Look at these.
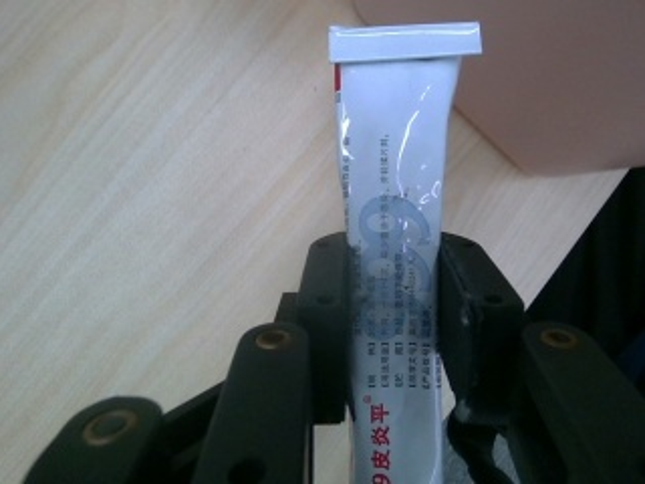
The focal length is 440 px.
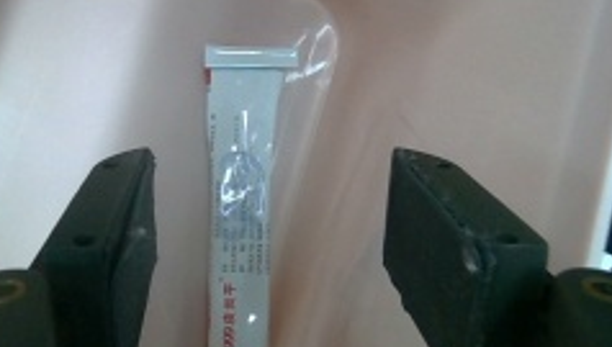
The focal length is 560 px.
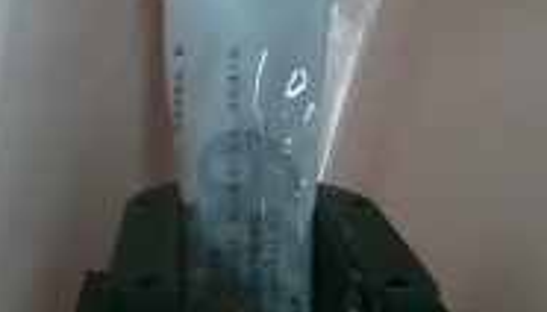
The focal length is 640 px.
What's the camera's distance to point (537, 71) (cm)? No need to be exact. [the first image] It's roughly 15cm from the lens.
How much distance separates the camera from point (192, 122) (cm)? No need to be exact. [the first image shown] Approximately 21cm.
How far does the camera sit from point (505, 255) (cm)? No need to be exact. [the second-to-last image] It's about 8cm away.
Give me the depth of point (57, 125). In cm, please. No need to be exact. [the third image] Depth: 13cm.
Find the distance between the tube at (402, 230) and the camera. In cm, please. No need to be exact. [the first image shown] The camera is 10cm from the tube at (402, 230).
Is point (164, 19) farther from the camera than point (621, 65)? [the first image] yep
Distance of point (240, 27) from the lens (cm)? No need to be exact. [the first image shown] Its depth is about 21cm.
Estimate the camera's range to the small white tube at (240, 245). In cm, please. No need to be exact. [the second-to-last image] The small white tube at (240, 245) sits about 20cm away.
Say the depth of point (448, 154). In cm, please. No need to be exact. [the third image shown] Maybe 14cm.
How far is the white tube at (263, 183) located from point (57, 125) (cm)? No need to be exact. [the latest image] Around 5cm, point to point.
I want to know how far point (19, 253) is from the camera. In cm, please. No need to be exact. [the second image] The depth is 18cm.
